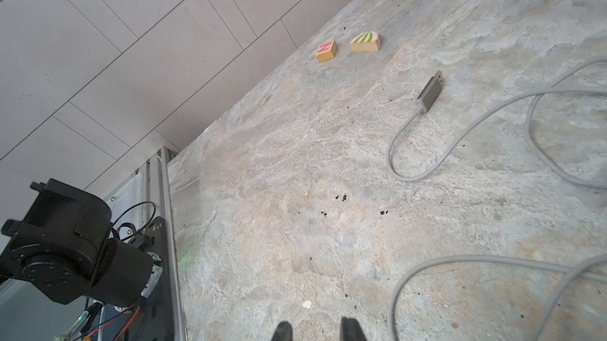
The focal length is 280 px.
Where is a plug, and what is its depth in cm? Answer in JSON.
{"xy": [431, 90], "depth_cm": 29.9}
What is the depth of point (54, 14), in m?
0.43
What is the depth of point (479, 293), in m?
0.19
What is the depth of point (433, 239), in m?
0.22
